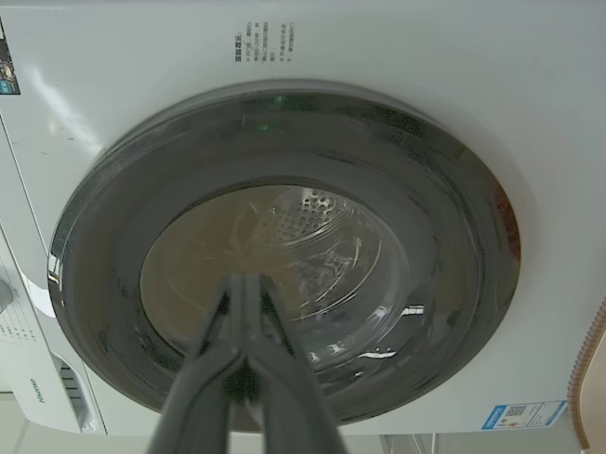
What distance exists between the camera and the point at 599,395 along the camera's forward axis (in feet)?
1.793

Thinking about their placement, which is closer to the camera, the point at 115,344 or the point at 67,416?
the point at 115,344

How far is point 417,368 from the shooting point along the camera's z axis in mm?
593

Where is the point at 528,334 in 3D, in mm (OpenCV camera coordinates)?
(287, 140, 623)

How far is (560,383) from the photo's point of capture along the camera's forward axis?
697 millimetres

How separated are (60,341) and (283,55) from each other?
0.428 metres

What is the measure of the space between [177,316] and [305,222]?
20.0 cm

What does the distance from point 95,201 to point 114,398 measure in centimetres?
35.8

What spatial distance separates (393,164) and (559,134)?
0.550 ft

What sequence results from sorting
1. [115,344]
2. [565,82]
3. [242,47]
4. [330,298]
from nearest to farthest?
[242,47] < [565,82] < [115,344] < [330,298]

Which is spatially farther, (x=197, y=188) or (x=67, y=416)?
(x=67, y=416)

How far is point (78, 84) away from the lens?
37.3 cm

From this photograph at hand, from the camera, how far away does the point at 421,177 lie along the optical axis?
0.427 metres

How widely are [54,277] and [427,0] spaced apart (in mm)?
411

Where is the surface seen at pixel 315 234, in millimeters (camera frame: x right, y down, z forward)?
(13, 10, 553)

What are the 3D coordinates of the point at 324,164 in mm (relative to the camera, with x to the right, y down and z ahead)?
(17, -54, 414)

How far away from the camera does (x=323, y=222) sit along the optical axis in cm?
54.0

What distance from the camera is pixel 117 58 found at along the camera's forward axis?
36.7 centimetres

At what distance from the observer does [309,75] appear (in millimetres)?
398

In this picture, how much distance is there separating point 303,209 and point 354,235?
0.070 m

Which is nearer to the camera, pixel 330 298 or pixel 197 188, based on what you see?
pixel 197 188

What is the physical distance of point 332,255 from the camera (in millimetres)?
576

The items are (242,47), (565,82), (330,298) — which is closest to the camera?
(242,47)
